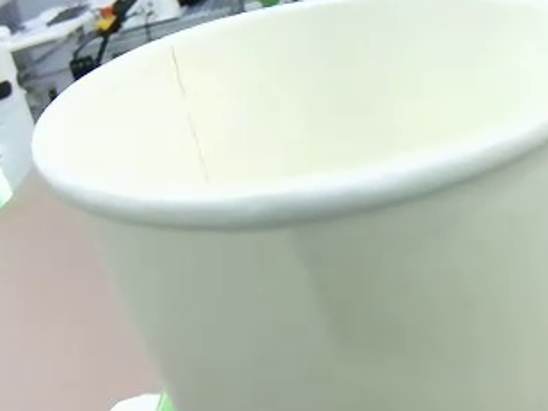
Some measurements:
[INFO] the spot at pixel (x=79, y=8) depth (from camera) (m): 2.929
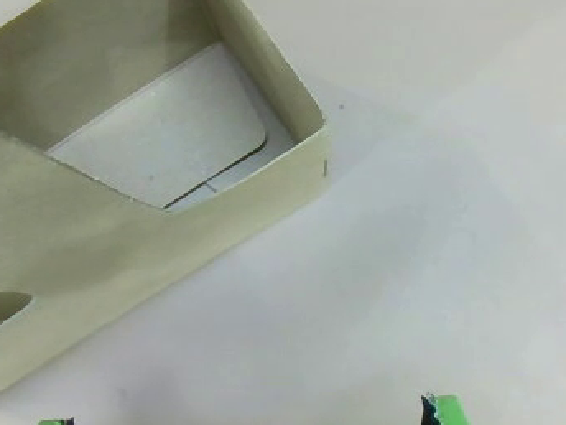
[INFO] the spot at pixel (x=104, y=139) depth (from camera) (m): 0.253
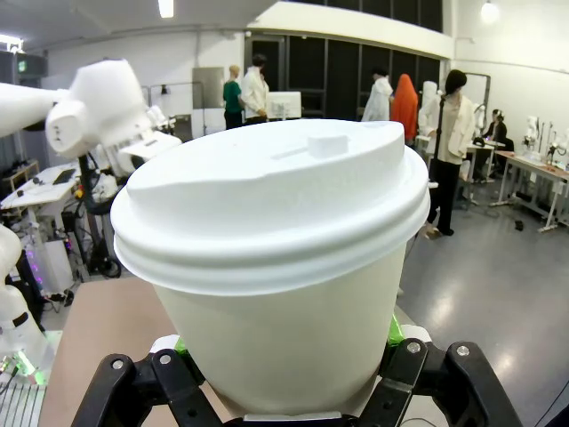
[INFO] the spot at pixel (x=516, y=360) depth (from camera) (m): 1.576
